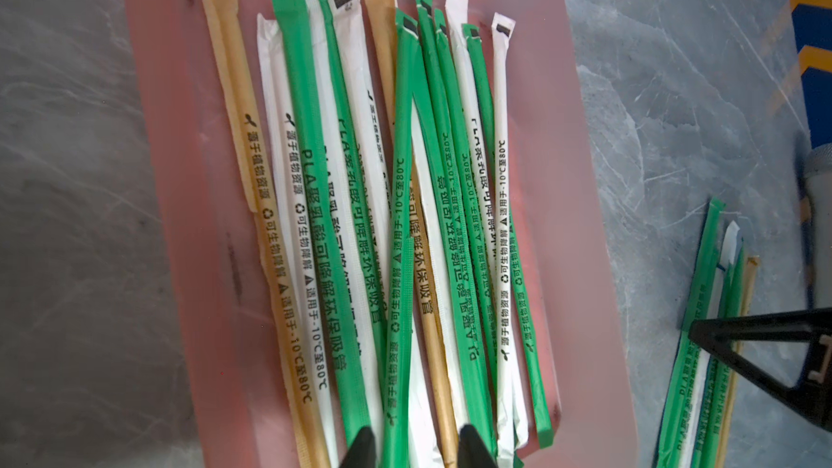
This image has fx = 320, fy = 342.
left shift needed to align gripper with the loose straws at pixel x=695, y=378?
No
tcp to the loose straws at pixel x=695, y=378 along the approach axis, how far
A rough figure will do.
It's 13 centimeters.
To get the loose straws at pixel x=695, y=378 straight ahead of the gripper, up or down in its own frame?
You'd move down.
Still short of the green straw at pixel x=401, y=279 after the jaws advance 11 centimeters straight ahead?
No
